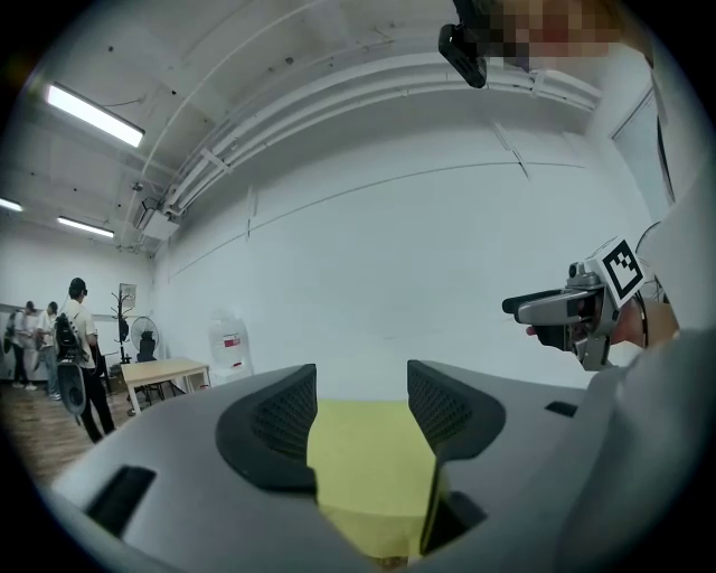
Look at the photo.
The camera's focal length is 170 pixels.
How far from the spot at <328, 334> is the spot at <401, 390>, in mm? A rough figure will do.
591

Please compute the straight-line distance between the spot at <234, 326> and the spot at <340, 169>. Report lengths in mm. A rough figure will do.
1647

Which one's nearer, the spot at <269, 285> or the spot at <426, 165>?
spot at <426, 165>

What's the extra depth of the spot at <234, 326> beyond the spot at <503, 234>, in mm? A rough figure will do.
422

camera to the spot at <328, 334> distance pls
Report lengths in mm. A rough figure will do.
1108

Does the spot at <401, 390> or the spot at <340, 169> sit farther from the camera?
spot at <340, 169>

